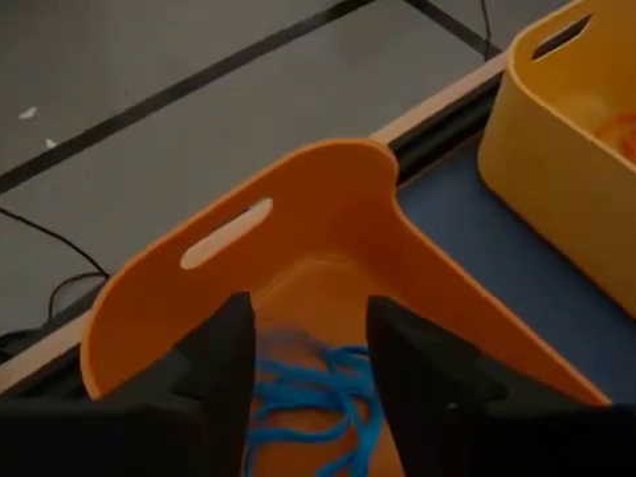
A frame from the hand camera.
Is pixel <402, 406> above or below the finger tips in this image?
below
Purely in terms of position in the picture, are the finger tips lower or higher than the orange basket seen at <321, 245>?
lower
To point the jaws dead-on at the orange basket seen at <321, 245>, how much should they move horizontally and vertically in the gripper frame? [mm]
14 to the right and 25 down
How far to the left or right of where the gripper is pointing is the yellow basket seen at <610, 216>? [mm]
142 to the right
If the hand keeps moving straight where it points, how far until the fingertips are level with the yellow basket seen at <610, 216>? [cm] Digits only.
9.0
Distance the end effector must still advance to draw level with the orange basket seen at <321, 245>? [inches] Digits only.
4.7
